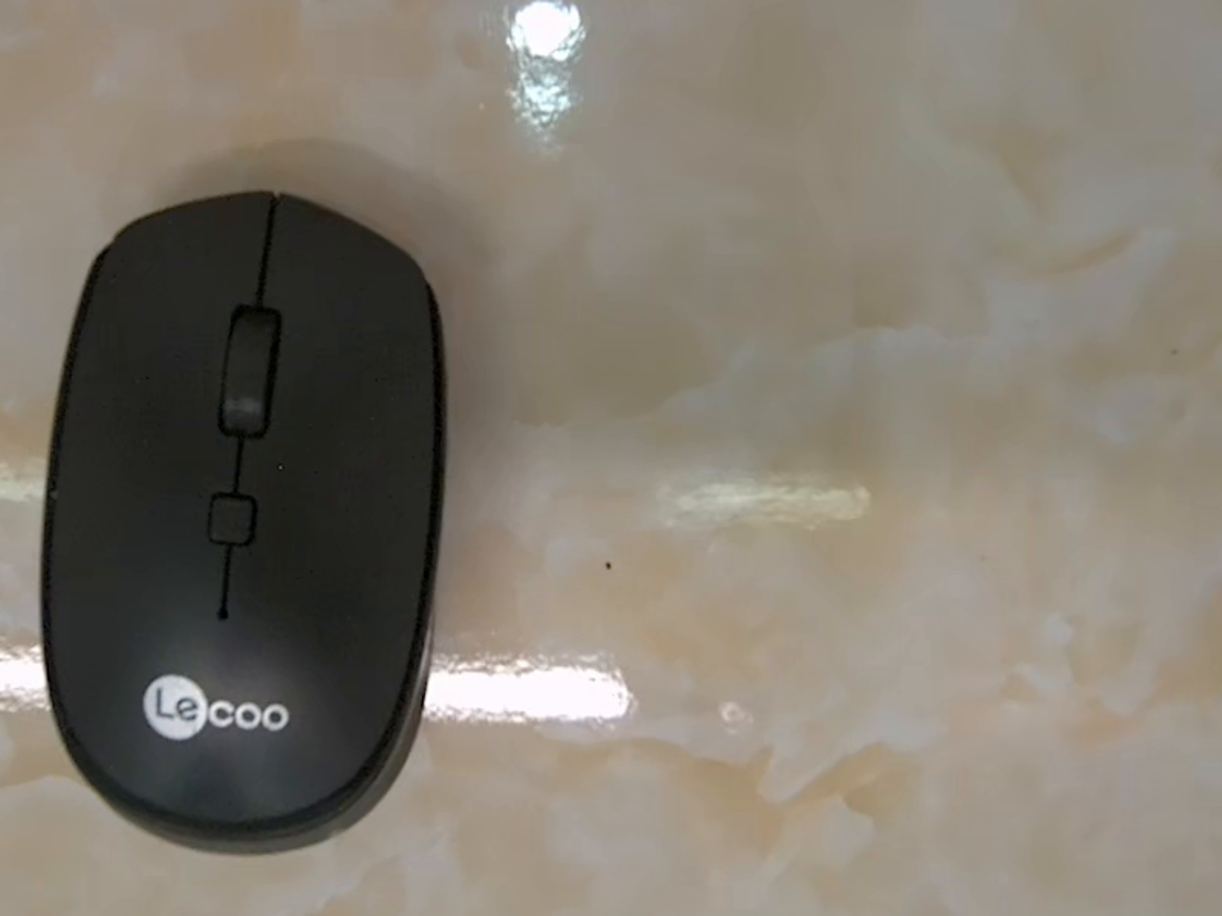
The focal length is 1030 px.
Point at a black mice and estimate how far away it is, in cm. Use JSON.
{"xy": [250, 425], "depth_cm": 14.3}
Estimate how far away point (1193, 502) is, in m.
0.172
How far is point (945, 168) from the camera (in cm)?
16.0
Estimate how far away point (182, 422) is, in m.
0.145
